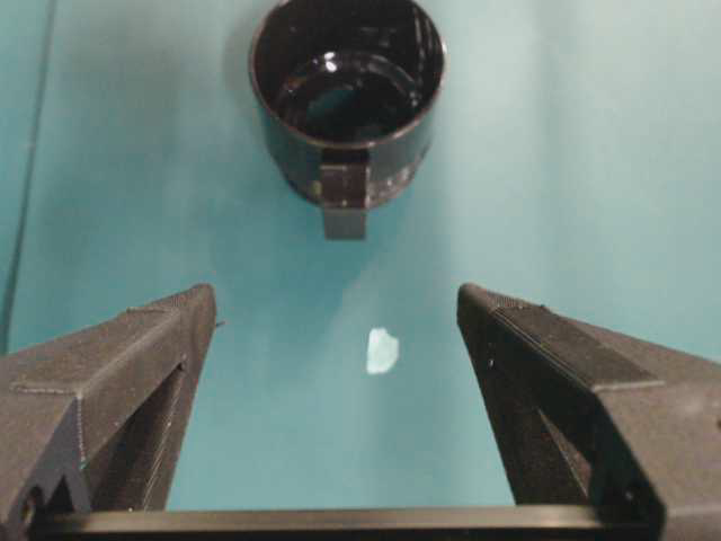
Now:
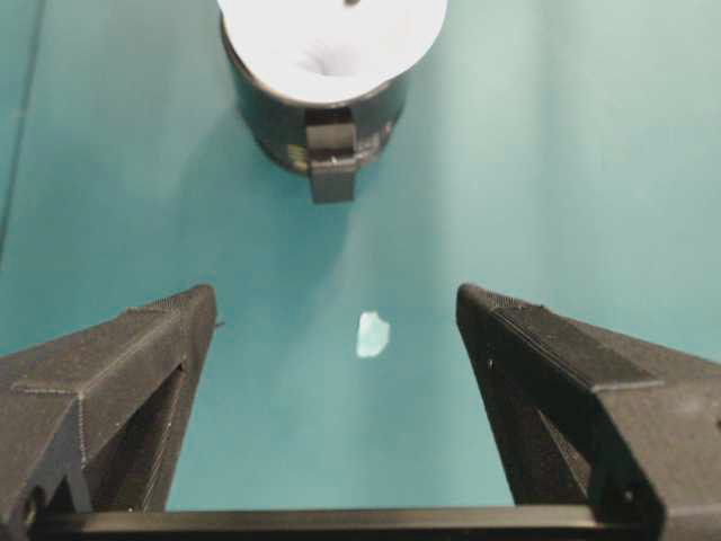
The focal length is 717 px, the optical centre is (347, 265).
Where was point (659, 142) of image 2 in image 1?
[663, 152]
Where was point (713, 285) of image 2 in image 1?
out of view
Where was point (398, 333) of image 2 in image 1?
[407, 349]
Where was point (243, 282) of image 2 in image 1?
[253, 301]
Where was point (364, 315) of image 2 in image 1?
[373, 332]
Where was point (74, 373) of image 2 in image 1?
on the gripper
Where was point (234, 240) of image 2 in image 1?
[243, 260]
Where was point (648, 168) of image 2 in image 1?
[652, 178]
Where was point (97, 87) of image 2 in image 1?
[106, 112]
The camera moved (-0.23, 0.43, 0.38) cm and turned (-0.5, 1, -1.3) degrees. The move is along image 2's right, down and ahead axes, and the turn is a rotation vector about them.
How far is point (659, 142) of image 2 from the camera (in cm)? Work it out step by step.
In image 1: (663, 152)
Lens distortion: small
Corrected for the turn = (663, 152) rotated by (0.5, -1, 1.3) degrees = (651, 153)
Disparity in y = 153 - 142 = 11 px
Pixels from centre = 153 - 265 = -112 px
Depth = (focal length * move down - pixels from centre * move ahead) / disparity = (717 * 0.43 - (-112) * 0.38) / 11 = (308.31 - (-42.56)) / 11 = 350.87 / 11 = 31.9 cm
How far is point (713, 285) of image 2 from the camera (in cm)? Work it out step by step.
In image 1: out of view, so can't triangulate
Depth: about 29.6 cm
